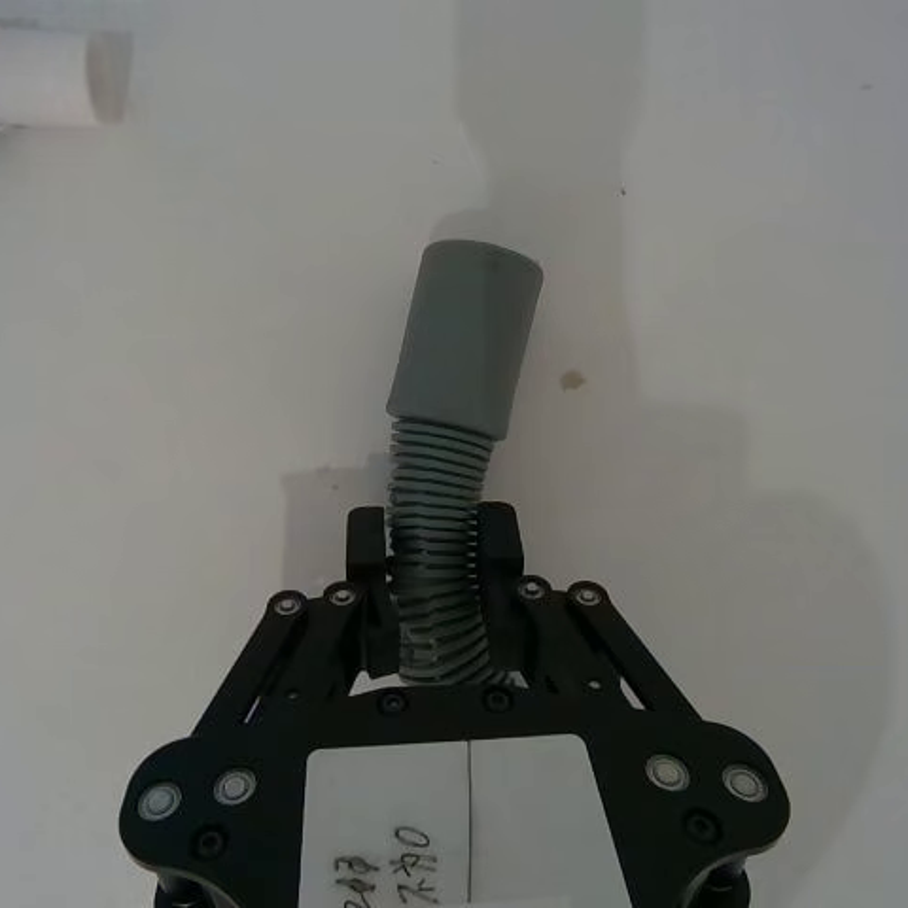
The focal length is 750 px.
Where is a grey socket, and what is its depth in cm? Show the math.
Location: (470, 331)
Edges: (445, 423), (488, 244)
Span in the image = √((488 − 445)² + (423 − 244)²) = 184 px
True span ≈ 4.2 cm
Distance from the camera = focal length × true span ÷ span in the image = 750 × 4.2 ÷ 184 = 17.1 cm
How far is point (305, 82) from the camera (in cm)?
19.3
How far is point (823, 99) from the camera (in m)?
0.184
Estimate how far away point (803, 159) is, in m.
0.182
